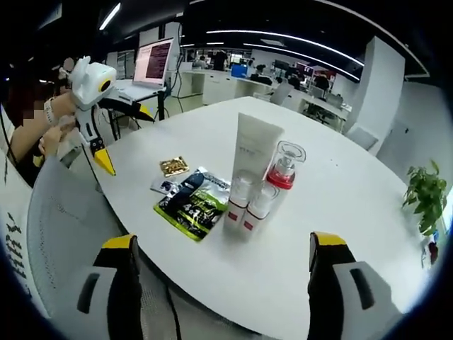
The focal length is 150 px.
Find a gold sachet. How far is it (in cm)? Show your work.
Pixel: (173, 166)
Endpoints: (161, 170), (185, 163)
Size in the image = √((185 - 161)² + (170 - 163)²) = 25 px
Actual size ≈ 6.5 cm
Distance = focal length · actual size / size in the image = 150 · 6.5 / 25 = 39.0 cm
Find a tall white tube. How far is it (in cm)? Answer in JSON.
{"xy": [251, 157], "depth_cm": 19.4}
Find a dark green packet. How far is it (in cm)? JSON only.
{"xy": [191, 205], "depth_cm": 28.4}
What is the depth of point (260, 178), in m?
0.194
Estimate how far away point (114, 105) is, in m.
0.214
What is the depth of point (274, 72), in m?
3.782
